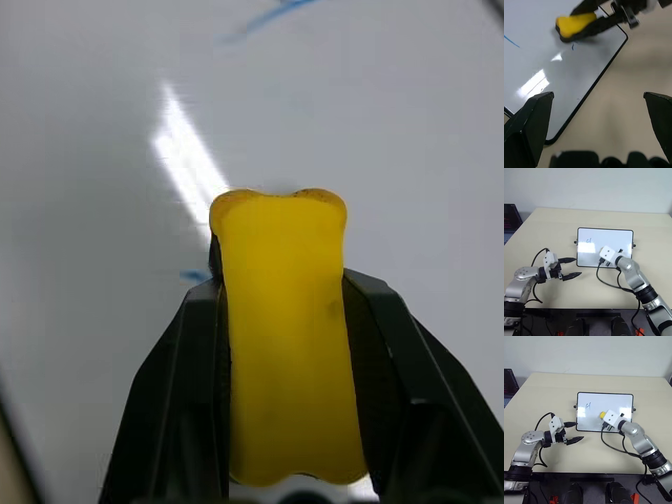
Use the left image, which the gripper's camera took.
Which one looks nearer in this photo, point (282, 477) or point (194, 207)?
point (282, 477)

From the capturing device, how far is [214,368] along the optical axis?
66 mm

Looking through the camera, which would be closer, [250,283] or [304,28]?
[250,283]

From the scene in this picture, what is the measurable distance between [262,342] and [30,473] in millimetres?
74

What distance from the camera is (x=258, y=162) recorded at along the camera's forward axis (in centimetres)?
13.1

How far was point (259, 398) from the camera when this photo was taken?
82 millimetres

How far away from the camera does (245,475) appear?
0.257ft

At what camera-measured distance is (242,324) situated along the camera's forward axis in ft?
0.286

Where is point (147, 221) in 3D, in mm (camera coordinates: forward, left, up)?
(123, 31, 9)

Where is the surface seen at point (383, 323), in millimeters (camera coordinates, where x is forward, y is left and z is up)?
(73, -23, -13)

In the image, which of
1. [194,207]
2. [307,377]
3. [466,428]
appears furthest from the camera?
[194,207]

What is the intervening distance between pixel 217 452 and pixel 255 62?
0.388 feet

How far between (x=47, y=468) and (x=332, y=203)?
99 mm

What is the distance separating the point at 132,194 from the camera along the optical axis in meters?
0.124

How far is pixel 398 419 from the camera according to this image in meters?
0.064

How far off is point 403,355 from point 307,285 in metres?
0.030

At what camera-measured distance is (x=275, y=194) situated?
5.15 inches

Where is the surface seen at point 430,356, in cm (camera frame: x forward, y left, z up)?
(6.8, -2.9, -1.7)

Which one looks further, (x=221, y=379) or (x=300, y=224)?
(x=300, y=224)

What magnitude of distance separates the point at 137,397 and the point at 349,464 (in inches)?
1.73

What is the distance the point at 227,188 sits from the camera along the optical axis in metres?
0.129

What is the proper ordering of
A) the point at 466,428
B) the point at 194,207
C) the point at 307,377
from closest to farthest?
the point at 466,428
the point at 307,377
the point at 194,207
